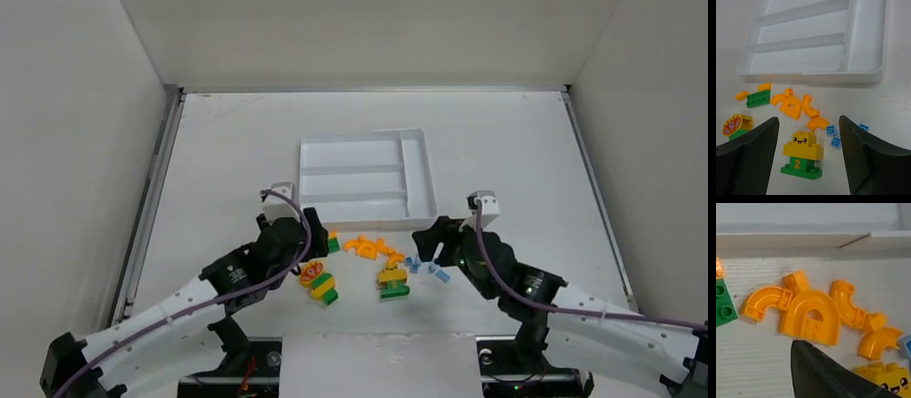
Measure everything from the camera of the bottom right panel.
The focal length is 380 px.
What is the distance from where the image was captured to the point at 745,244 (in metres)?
0.279

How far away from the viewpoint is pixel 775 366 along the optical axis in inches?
11.53

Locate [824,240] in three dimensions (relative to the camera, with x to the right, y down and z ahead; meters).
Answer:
(0.007, -0.046, 0.304)

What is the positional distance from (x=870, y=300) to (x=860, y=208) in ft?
0.261

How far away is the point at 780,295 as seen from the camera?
0.295 metres

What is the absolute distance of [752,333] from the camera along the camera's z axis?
0.287 m

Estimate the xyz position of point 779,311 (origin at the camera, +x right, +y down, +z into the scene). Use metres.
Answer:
(-0.027, 0.008, 0.300)

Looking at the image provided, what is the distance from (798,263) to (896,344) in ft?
0.368

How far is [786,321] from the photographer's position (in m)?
0.293

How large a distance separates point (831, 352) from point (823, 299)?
4.4 centimetres

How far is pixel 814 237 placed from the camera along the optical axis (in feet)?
0.942

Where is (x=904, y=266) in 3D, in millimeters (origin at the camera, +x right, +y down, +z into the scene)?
(79, -31, 369)

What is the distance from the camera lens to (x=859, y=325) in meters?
0.326

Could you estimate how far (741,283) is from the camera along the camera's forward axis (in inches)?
11.26

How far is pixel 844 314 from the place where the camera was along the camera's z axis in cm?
32.3

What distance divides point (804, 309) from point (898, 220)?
0.425 ft
